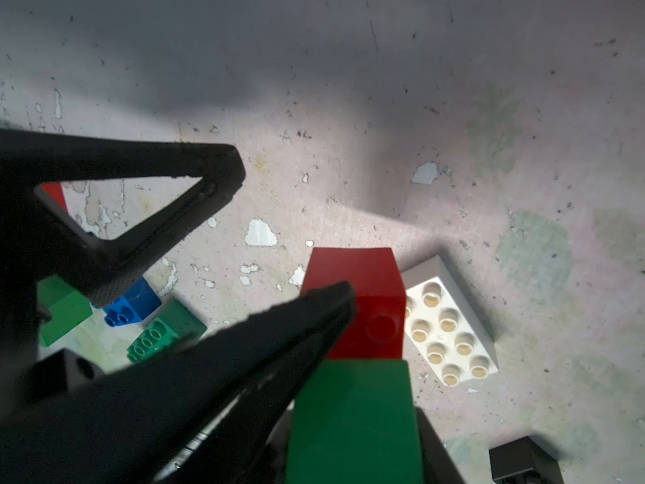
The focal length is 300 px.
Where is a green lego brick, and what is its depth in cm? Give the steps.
Pixel: (343, 392)
Opposite edges: (290, 434), (418, 434)
Apparent size = 418 − 290 = 128 px
Physical size ≈ 3.0 cm
Distance = focal length × physical size / apparent size = 300 × 3.0 / 128 = 7.0 cm
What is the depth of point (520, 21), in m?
0.110
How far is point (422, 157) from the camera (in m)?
0.140
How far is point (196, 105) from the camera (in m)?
0.157
